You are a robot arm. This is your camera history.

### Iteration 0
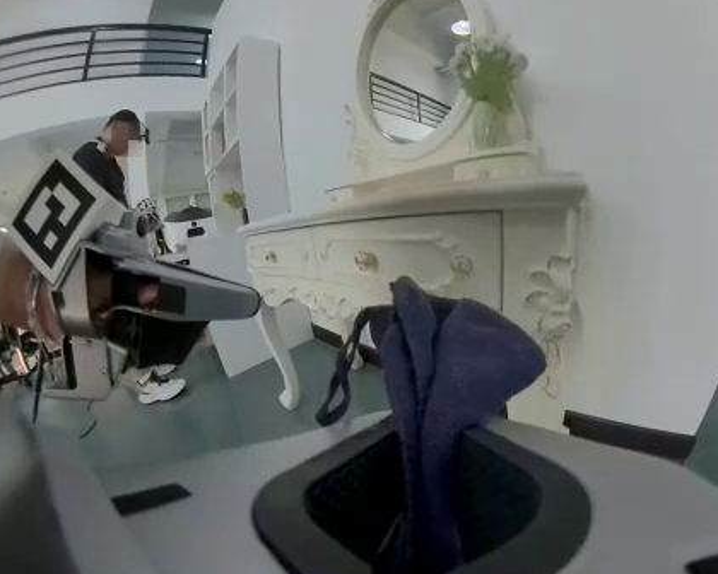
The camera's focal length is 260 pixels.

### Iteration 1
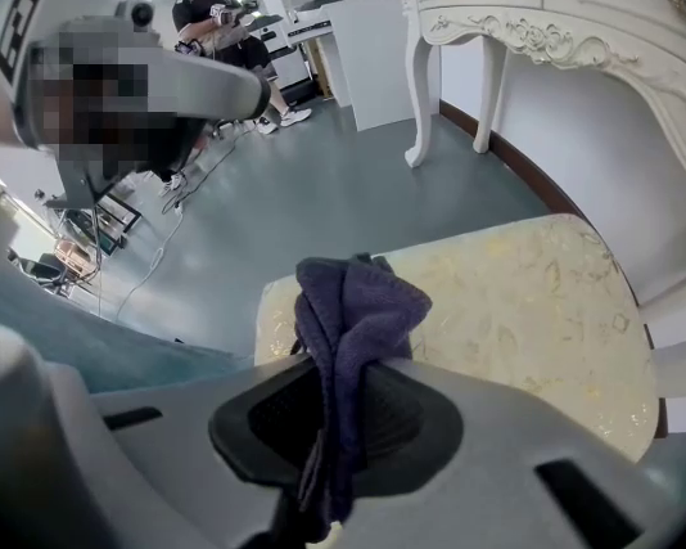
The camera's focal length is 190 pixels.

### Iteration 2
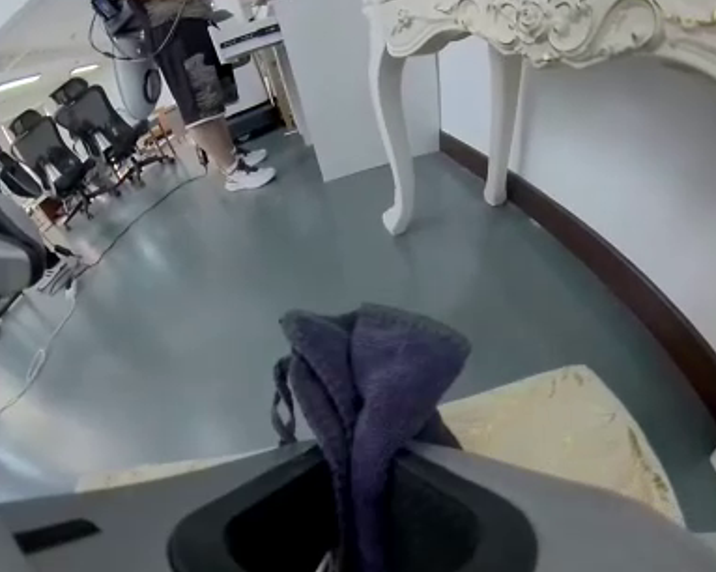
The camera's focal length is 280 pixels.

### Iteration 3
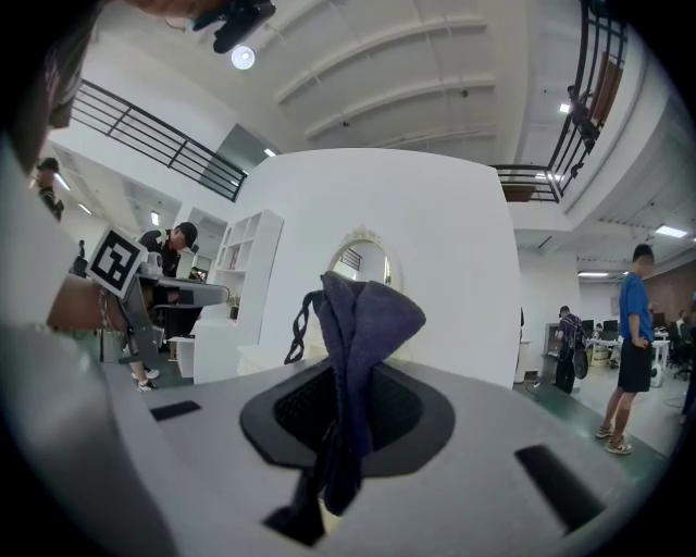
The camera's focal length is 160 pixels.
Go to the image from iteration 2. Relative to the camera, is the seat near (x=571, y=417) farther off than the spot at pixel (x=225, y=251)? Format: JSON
{"answer": false}
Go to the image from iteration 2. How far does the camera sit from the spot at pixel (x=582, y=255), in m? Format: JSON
{"answer_m": 0.666}
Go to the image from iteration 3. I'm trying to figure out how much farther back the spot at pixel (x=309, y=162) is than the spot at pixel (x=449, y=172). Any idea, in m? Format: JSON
{"answer_m": 0.906}
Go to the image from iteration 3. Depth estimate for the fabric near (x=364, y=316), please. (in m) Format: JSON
{"answer_m": 0.099}
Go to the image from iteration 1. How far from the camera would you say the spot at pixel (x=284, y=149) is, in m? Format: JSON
{"answer_m": 1.193}
